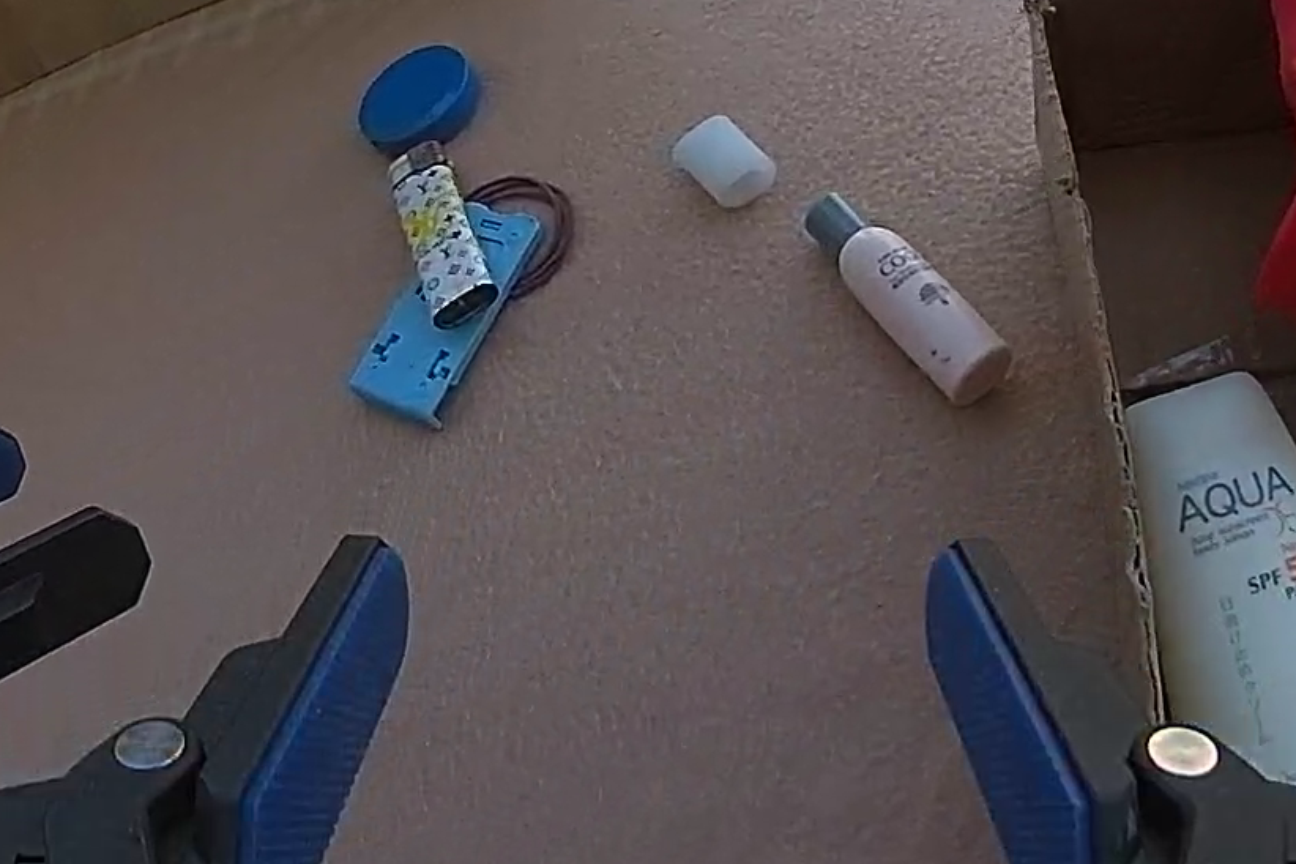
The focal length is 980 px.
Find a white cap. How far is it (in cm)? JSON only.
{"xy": [722, 158], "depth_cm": 29.8}
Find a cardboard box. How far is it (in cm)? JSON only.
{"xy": [1077, 218], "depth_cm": 19.0}
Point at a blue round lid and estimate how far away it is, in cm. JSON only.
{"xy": [418, 95], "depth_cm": 36.2}
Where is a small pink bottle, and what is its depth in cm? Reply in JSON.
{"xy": [907, 300], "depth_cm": 24.5}
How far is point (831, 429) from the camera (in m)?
0.253
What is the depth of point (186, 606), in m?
0.291
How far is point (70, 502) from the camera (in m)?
0.334
